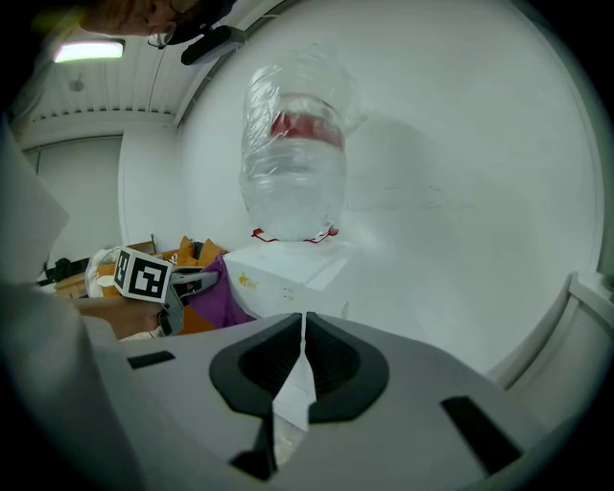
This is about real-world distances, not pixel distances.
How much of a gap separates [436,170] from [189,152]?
2649 mm

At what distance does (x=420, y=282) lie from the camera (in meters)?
0.42

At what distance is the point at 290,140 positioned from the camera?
0.23 meters

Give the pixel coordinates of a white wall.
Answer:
(460, 192)

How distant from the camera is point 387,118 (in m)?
0.38

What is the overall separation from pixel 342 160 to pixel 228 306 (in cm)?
42.3

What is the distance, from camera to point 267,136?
230 mm

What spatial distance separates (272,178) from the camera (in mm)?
247

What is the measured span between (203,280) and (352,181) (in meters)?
0.54

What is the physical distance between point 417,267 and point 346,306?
1.000 feet

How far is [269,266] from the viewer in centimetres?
25.1

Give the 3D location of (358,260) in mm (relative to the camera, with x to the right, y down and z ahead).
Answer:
(130, 46, 377)

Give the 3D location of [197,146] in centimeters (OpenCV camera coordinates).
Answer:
(-140.7, -121.6, 134.3)

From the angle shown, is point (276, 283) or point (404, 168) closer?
point (276, 283)

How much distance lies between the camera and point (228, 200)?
1.00 metres

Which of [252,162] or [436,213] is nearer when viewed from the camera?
[252,162]

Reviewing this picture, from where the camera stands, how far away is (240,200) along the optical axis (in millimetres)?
922

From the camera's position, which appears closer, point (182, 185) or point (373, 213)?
point (373, 213)
